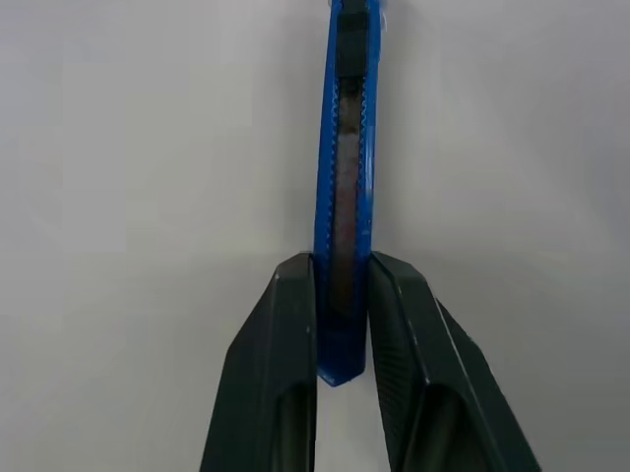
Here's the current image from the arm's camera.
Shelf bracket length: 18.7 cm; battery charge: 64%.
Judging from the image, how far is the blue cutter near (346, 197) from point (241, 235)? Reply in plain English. Going straight from the blue cutter near (346, 197) to point (241, 235) covers 3.3 centimetres.
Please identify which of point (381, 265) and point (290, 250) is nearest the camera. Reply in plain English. Comparing how far point (381, 265) and point (290, 250) are from the camera, the nearer is point (381, 265).
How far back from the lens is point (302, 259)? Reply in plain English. The range from the camera to point (302, 259) is 8.6 centimetres.
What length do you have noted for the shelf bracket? The shelf bracket is noted as 18.7 cm long.
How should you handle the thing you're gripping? Hold it firmly by its casing and keep any blade pointed away from people.
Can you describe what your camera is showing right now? Two dark gripper fingers are closed around the end of a slim blue cutter, above a plain pale grey surface.
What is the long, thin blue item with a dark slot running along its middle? A utility cutter
